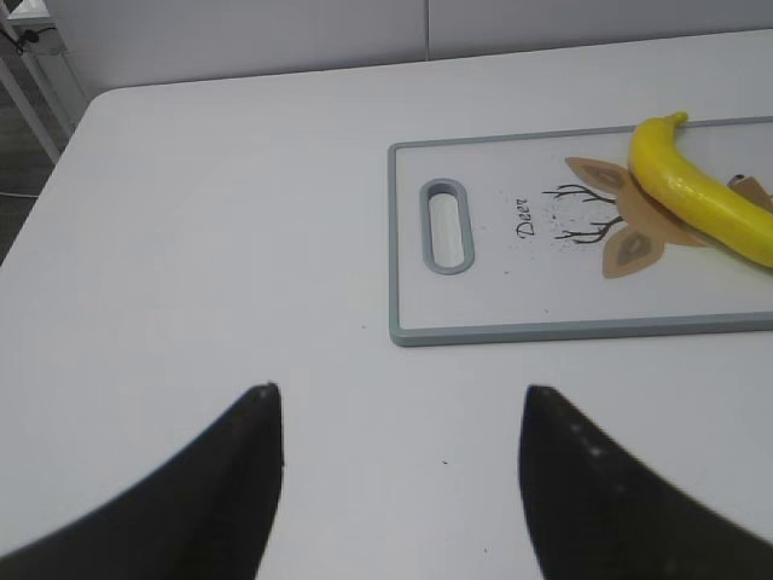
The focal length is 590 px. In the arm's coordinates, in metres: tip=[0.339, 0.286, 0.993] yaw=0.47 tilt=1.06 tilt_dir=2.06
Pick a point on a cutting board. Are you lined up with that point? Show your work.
Cutting board: pixel (484, 331)
Where the gripper would land, going straight down: below the picture
Offset right in the picture ≈ 0.056 m
Offset up in the picture ≈ 0.185 m
Picture right, in the arm's axes = (cos(yaw), sin(yaw)) = (cos(0.47), sin(0.47)) = (0.892, 0.453)
Picture up, in the arm's axes = (-sin(yaw), cos(yaw)) = (-0.453, 0.892)
Move = offset right × picture right + offset up × picture up = 0.056 × (0.892, 0.453) + 0.185 × (-0.453, 0.892) = (-0.034, 0.190) m
Goal = tip + move = (0.339, 0.286) + (-0.034, 0.190) = (0.305, 0.476) m
Distance to move = √((-0.034)² + 0.190²) = 0.193 m
Lined up (within 0.02 m)? 0.193 ≥ 0.02, so no
